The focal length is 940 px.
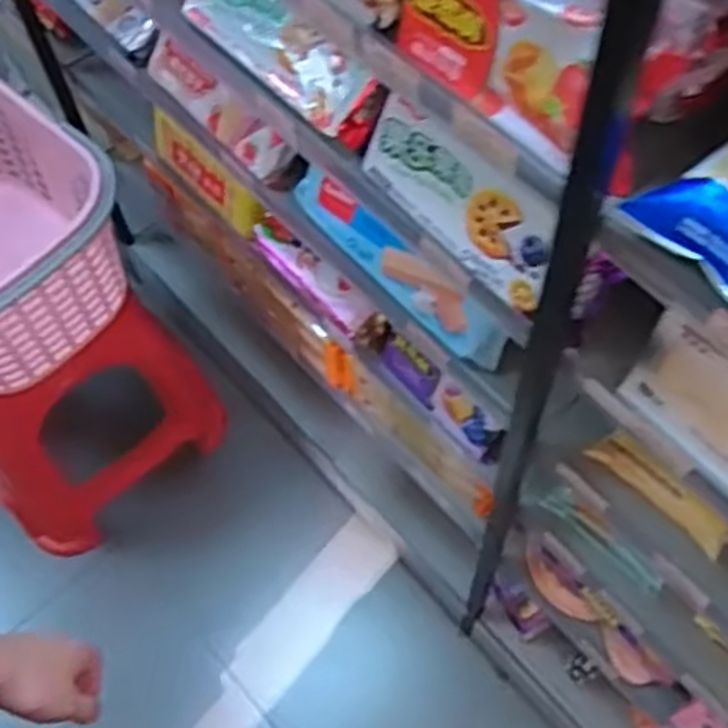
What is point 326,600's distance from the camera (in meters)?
1.598

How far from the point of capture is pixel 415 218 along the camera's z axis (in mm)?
774

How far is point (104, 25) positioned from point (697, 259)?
2.719 ft

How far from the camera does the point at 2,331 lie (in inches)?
44.29

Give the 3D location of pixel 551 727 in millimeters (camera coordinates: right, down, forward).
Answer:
(294, 557, 1508)

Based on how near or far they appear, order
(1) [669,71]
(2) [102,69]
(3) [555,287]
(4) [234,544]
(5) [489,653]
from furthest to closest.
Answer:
(4) [234,544]
(5) [489,653]
(2) [102,69]
(3) [555,287]
(1) [669,71]

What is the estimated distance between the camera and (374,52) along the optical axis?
645mm

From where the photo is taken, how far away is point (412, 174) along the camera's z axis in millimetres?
763

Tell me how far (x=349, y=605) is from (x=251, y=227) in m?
0.709

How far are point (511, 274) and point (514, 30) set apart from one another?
217 millimetres

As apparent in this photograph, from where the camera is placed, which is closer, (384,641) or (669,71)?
(669,71)

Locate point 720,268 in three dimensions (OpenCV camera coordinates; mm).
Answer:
(201, -54, 516)

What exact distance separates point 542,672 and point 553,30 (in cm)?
112.0

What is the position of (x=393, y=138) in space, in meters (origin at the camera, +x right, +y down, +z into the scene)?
(0.025, -0.187, 0.760)

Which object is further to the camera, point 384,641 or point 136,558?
point 136,558

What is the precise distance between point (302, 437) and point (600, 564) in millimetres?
762

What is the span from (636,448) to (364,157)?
35.1 cm

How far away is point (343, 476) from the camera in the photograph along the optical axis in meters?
1.627

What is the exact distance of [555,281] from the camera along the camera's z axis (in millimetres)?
650

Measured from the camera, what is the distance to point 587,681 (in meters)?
1.350

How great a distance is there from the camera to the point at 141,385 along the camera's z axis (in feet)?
4.970

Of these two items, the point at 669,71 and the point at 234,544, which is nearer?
the point at 669,71

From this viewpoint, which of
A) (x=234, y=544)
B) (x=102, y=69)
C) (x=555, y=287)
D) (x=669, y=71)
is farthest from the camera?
(x=234, y=544)
